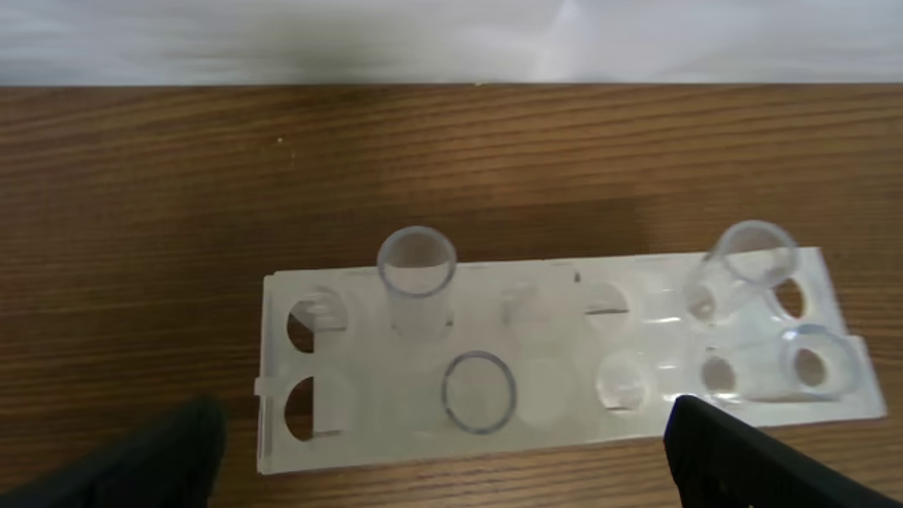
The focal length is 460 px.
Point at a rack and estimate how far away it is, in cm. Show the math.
Pixel: (565, 352)
Edges: (261, 357), (836, 304)
Size in pixels = √((836 − 261)² + (357 − 304)²) = 577 px
True size ≈ 18.5 cm
Distance = focal length × true size ÷ size in pixels = 460 × 18.5 ÷ 577 = 14.7 cm
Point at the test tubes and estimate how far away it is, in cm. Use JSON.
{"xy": [479, 391], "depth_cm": 13.3}
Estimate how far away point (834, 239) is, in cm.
26.3
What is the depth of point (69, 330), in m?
0.210
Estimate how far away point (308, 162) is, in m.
0.249
